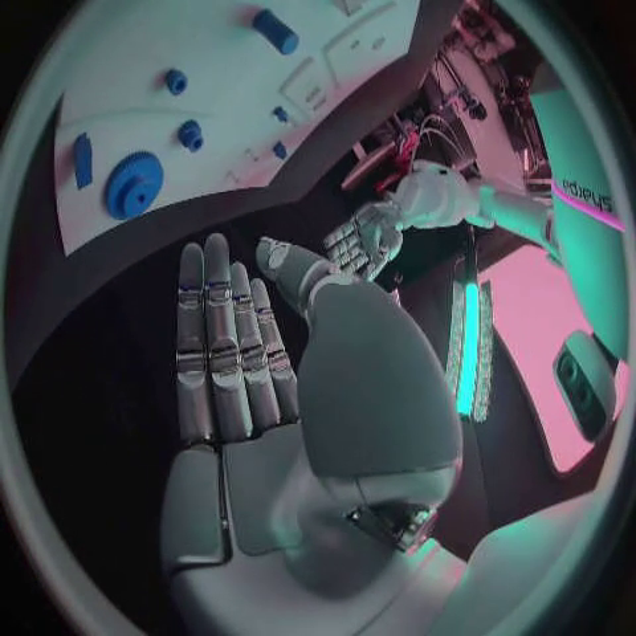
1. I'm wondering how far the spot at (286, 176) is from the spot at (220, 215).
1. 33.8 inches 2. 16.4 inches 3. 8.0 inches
3
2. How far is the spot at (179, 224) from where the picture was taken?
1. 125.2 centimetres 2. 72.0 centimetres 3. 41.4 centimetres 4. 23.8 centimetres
4
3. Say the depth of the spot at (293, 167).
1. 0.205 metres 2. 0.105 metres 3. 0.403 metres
3
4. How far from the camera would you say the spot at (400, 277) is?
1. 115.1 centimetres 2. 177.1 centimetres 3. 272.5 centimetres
3
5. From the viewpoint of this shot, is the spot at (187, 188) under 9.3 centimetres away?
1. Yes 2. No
2
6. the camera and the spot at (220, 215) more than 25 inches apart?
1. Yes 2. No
2
